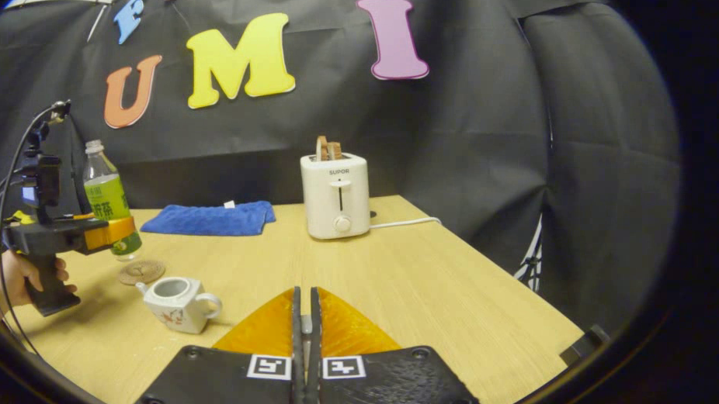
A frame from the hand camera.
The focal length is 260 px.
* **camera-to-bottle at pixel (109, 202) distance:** 7.6 inches
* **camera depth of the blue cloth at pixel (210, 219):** 21.1 inches
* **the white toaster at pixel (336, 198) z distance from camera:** 17.5 inches
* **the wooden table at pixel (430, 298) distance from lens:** 11.2 inches
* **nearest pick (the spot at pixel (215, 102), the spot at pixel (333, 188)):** the spot at pixel (333, 188)
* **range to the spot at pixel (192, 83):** 21.9 inches
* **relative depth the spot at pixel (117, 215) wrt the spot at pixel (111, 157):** -13.9 inches
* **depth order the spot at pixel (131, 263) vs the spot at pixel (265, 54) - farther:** the spot at pixel (265, 54)
